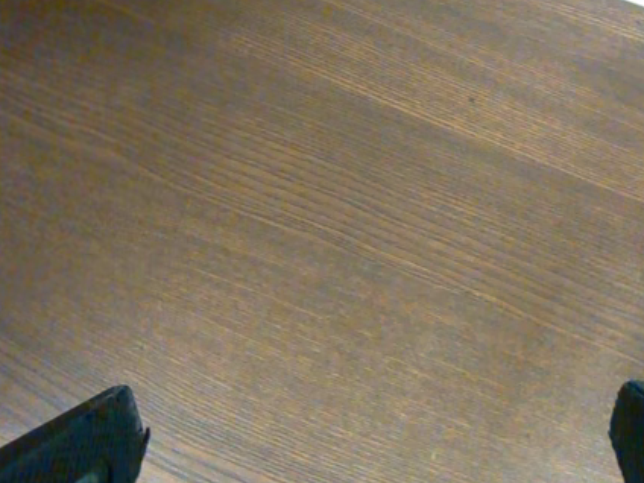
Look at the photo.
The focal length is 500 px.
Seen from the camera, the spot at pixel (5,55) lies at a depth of 36.5 centimeters.
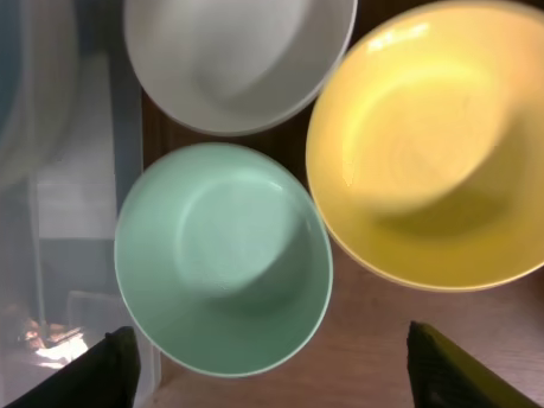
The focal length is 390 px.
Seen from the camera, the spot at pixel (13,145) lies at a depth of 27.2 centimeters.
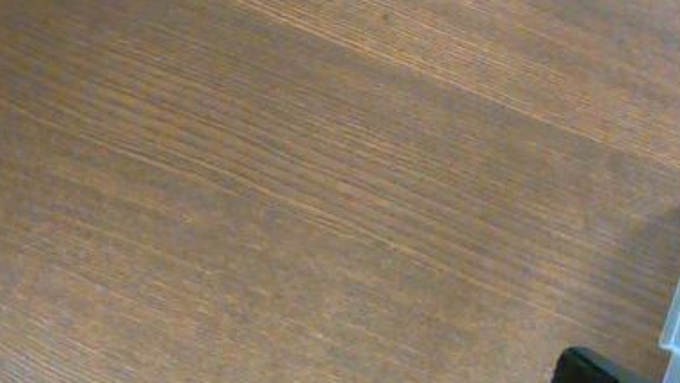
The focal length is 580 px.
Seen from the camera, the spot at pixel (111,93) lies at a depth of 31.1 centimeters.
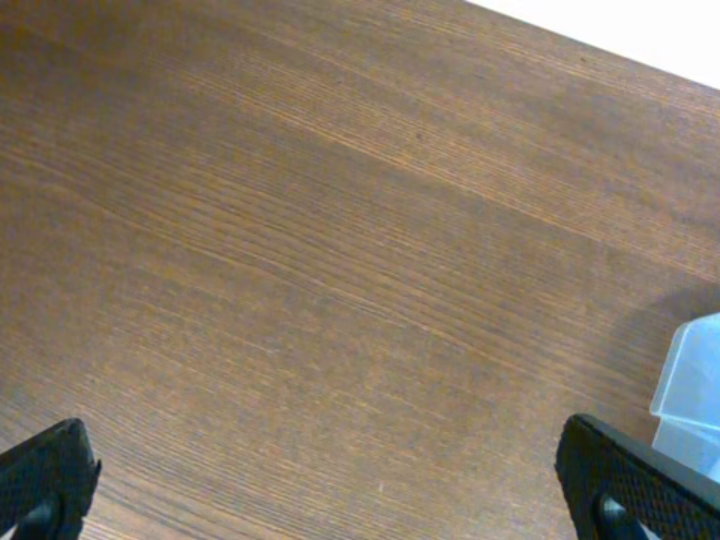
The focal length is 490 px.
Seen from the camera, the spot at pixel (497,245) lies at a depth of 33.0 centimeters.
